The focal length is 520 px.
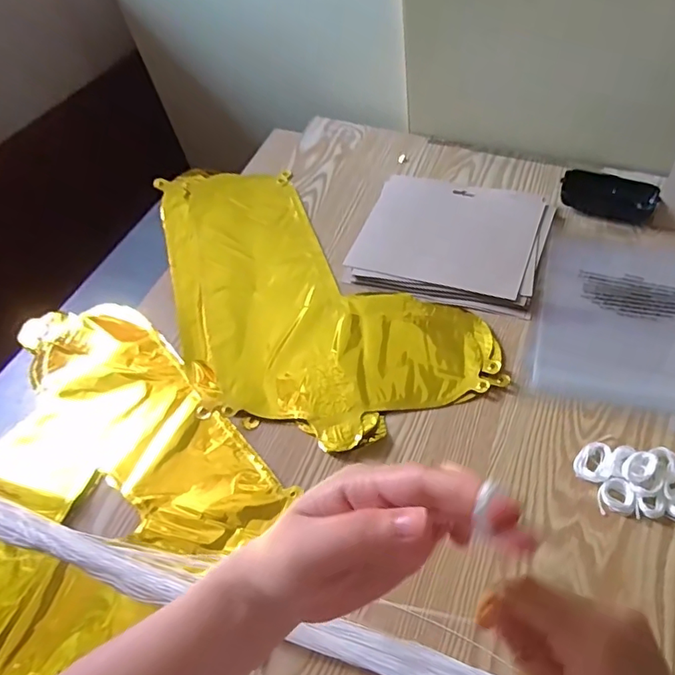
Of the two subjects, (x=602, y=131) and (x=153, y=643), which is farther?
(x=602, y=131)

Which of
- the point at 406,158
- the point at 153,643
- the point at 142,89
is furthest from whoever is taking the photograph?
the point at 142,89

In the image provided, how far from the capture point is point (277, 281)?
60.9 cm

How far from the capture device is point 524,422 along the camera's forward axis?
1.443ft

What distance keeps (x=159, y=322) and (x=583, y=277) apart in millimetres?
456

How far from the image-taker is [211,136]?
3.828ft

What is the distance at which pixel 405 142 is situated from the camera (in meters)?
0.747

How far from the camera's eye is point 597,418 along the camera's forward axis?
43.0cm

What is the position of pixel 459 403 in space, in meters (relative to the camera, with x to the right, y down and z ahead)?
(0.115, 0.062, 0.466)

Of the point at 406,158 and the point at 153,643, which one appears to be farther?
the point at 406,158

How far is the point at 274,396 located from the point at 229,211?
294 mm

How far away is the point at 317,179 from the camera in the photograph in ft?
2.375

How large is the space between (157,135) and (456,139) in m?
0.617

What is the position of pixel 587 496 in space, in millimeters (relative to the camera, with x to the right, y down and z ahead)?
(206, 130, 386)

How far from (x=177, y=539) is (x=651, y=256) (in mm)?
563

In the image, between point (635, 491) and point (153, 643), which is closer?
point (153, 643)

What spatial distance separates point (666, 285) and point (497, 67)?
0.346 meters

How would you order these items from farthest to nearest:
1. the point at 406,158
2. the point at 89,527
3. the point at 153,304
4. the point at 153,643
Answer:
the point at 406,158
the point at 153,304
the point at 89,527
the point at 153,643

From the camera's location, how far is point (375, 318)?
551 millimetres

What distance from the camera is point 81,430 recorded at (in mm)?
515

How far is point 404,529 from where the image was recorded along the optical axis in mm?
182

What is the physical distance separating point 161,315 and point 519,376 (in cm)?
37.7

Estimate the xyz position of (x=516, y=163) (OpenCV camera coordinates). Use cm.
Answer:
(24.3, -22.9, 69.9)
